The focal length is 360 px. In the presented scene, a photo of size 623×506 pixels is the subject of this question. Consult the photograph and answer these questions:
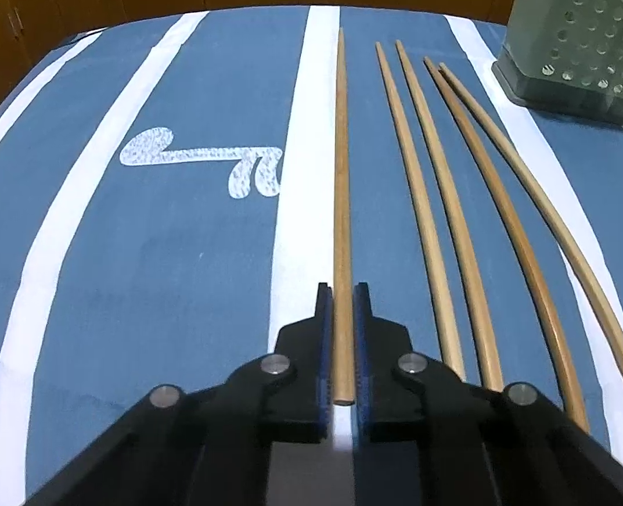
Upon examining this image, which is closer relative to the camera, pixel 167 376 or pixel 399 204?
pixel 167 376

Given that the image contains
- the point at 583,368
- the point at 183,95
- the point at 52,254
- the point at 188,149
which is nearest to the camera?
the point at 583,368

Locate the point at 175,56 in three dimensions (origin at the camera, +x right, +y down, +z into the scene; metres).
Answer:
(-0.114, -0.153, 0.239)

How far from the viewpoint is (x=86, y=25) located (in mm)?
1125

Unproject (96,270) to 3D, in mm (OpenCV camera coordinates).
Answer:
(-97, 11, 141)

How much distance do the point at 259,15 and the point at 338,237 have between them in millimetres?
251

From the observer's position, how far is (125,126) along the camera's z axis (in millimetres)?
193

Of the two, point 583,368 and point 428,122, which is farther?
point 428,122

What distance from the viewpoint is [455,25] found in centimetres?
26.3

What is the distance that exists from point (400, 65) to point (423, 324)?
18.7 cm

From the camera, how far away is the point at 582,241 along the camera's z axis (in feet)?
0.46

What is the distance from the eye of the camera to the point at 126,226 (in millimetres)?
153

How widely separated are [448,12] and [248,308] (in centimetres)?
144.7

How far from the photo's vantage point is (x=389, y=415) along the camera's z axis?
0.233 ft

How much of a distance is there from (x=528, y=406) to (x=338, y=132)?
0.513ft

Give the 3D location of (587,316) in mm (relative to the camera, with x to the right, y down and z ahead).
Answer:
(119, 33, 121)

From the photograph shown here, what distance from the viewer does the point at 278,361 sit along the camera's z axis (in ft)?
0.28

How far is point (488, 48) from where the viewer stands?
241 millimetres

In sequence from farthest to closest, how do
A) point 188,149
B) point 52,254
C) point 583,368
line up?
point 188,149 → point 52,254 → point 583,368

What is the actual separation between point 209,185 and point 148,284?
57 millimetres

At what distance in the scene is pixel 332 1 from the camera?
1.09 meters

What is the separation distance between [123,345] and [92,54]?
297 mm

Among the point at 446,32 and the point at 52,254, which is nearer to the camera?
the point at 52,254
